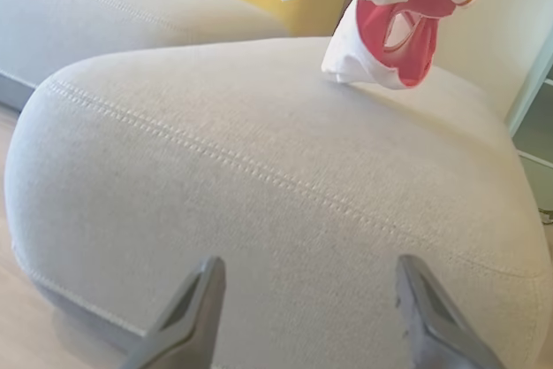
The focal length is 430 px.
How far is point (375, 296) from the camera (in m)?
0.37
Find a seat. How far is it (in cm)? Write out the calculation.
Position in the image: (291, 202)
Opposite edges: (38, 88), (543, 341)
Size in the image = √((543 - 38)² + (341 - 88)²) = 565 px
Physical size ≈ 52.5 cm
Distance from the camera = focal length × physical size / size in the image = 430 × 52.5 / 565 = 40.0 cm
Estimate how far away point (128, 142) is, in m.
0.39
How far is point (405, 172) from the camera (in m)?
0.40
